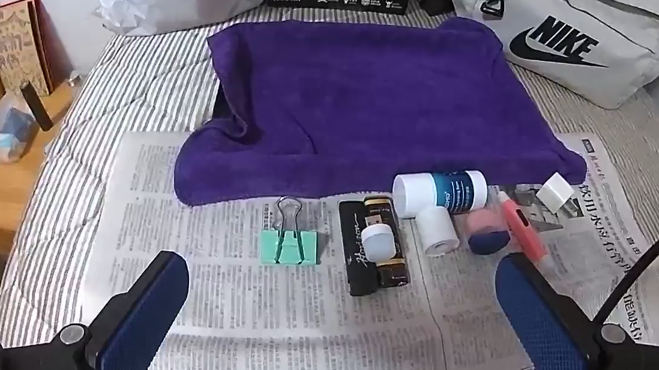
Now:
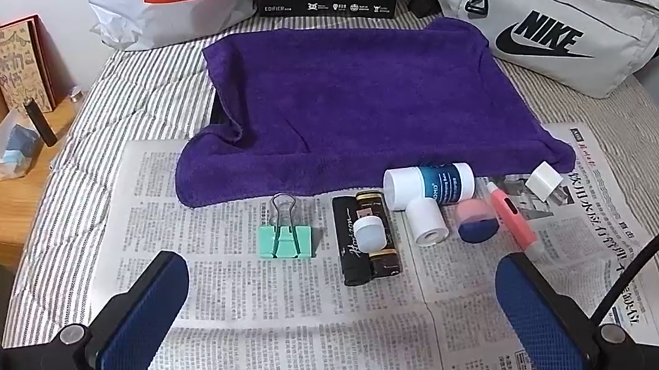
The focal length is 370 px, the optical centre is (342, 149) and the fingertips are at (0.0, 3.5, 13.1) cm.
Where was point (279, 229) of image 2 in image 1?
[283, 234]
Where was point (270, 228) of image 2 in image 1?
[274, 232]
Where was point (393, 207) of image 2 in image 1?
[402, 214]
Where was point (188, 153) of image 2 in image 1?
[189, 149]
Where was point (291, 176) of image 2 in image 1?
[298, 177]
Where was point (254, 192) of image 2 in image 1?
[257, 192]
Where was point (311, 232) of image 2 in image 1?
[316, 238]
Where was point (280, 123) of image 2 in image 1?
[287, 121]
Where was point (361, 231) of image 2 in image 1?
[370, 239]
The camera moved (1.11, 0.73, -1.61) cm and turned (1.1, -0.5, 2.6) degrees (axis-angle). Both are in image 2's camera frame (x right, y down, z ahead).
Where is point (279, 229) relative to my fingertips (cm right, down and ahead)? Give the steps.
Same point in image 1: (283, 234)
Lens distortion: small
Corrected for the turn = (283, 234) rotated by (-1.1, 0.5, -2.6) degrees = (290, 244)
Disparity in y = 244 - 229 = 15 px
Pixels from centre = 244 - 149 = 95 px
Depth = (focal length * move down - pixels from centre * move ahead) / disparity = (370 * 0.73 - 95 * (-1.61)) / 15 = (270.1 - (-152.95)) / 15 = 423.05 / 15 = 28.2 cm
Right of the camera ~ -4.9 cm
Down from the camera ~ 6.3 cm
From the fingertips = (right, down, depth) - fingertips = (-4.9, 6.3, 28.2) - (0.0, 3.5, 13.1) = (-4.9, 2.8, 15.1) cm
If I closed now, would that point be between the fingertips? no
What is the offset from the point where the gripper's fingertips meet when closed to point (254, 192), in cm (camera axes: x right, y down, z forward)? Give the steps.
Same point in image 1: (257, 192)
Lens distortion: small
Corrected for the turn = (257, 192) rotated by (-1.1, 0.5, -2.6) degrees = (262, 203)
Disparity in y = 203 - 192 = 11 px
Pixels from centre = 203 - 149 = 54 px
Depth = (focal length * move down - pixels from centre * move ahead) / disparity = (370 * 0.73 - 54 * (-1.61)) / 11 = (270.1 - (-86.94)) / 11 = 357.04 / 11 = 32.5 cm
Right of the camera ~ -8.0 cm
Down from the camera ~ 3.9 cm
From the fingertips = (right, down, depth) - fingertips = (-8.0, 3.9, 32.5) - (0.0, 3.5, 13.1) = (-8.0, 0.4, 19.4) cm
If I closed now, would that point be between the fingertips? no
